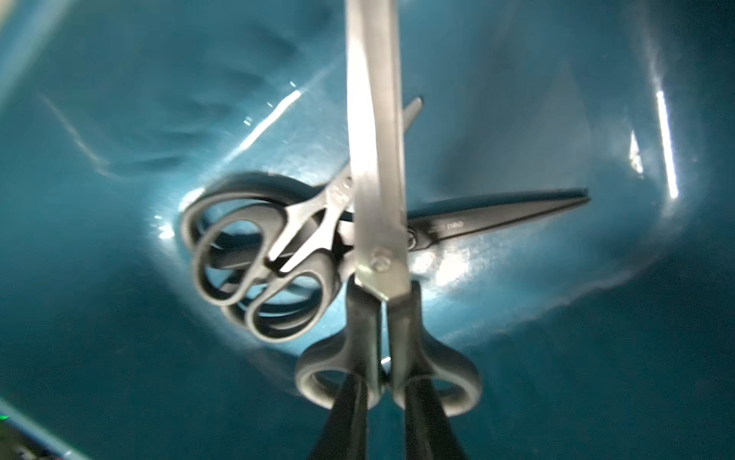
Quick one: depth of the box floor located at (119,119) in centimeters?
9.0
Pixel (101,266) — depth in centimeters?
10.7
Compute the norm of the vector from pixel (651,140) to the box floor located at (119,119). (Unit: centimeters)
19.3
How far back from the lens is pixel (275,64) in centimeters?
9.2
I'd like the distance from the camera to pixel (573,249). (Unit: centimeters)
11.4
Work out how far pixel (594,188) is from the camera's viewpoint. (Unit: centimeters)
10.4
Estimate how far from the lens pixel (291,85) is. (Unit: centimeters)
9.6
how far is pixel (275,64) from pixel (573,249) in real life
(Unit: centimeters)
14.1
